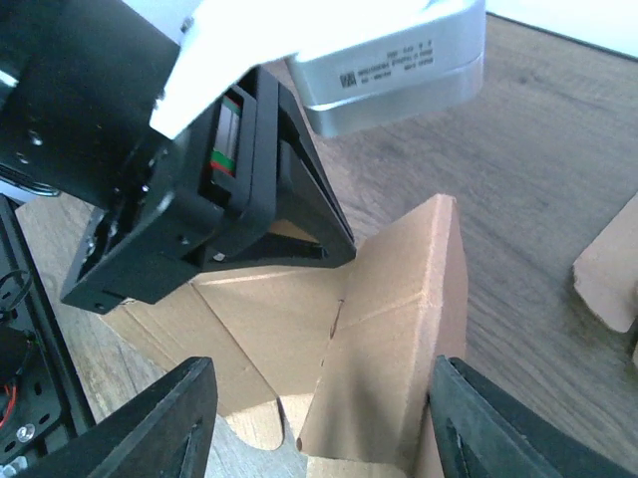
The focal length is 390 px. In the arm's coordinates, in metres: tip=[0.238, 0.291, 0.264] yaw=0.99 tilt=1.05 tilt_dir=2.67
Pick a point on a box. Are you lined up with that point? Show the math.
Box: pixel (337, 346)
Going straight down, the gripper lands at: (343, 405)
Error right in the picture ≈ -0.005 m
Error up in the picture ≈ 0.026 m
Picture right, in the arm's axes = (cos(yaw), sin(yaw)) = (cos(0.99), sin(0.99)) = (0.549, 0.836)
Picture up, in the arm's axes = (-sin(yaw), cos(yaw)) = (-0.836, 0.549)
Move = error right * picture right + error up * picture up = -0.005 * (0.549, 0.836) + 0.026 * (-0.836, 0.549) = (-0.024, 0.010) m
Target = tip + move = (0.238, 0.291) + (-0.024, 0.010) = (0.214, 0.301) m
Length of the move = sqrt((-0.024)^2 + 0.010^2) = 0.026 m
Lined up (within 0.02 m)? 0.026 >= 0.02, so no
